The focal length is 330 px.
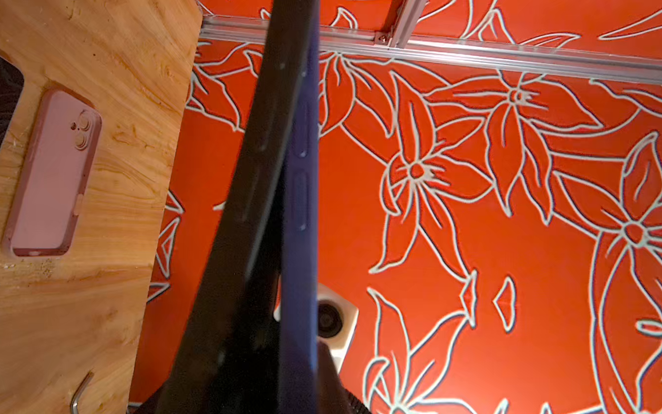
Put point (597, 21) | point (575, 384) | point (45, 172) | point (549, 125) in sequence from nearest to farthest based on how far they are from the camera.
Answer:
point (45, 172)
point (597, 21)
point (575, 384)
point (549, 125)

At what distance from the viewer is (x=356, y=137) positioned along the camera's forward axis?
26.31 inches

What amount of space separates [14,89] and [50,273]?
179 mm

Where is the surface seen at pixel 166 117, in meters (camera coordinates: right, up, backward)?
(-0.275, 0.141, -0.512)

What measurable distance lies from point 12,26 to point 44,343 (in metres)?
0.290

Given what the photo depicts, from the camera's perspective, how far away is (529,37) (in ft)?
2.123

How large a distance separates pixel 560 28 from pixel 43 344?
0.872 m

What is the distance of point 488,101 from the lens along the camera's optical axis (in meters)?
0.690

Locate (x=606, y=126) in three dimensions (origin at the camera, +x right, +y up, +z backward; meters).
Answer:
(0.517, 0.150, -0.698)

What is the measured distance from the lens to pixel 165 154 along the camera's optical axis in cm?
52.2

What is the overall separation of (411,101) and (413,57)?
8.7 cm

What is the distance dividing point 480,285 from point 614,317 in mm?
222

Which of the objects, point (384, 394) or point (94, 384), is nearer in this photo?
point (94, 384)

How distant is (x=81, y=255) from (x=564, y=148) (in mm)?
816

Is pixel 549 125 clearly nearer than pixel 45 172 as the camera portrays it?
No

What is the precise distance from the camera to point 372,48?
66.9 centimetres

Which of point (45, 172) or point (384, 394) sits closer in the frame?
point (45, 172)

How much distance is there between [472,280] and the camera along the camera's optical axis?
2.149 ft

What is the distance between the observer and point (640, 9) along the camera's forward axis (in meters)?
0.559

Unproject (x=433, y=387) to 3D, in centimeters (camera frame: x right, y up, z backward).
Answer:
(16.9, -28.7, -63.4)

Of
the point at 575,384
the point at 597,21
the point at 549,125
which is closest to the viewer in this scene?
the point at 597,21

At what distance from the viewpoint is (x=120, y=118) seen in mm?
386

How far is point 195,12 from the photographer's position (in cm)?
55.0
